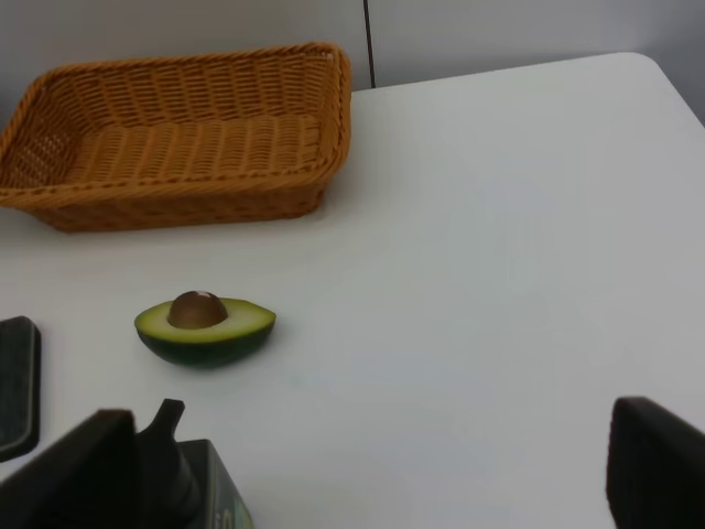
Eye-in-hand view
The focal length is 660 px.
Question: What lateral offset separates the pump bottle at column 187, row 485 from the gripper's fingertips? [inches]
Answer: left by 2.8

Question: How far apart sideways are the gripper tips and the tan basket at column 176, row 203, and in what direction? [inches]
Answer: left by 5.4

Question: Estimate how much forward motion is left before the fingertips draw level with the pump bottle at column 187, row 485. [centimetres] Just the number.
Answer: 12.4

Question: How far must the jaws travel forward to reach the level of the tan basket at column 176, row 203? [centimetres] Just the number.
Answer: 40.0

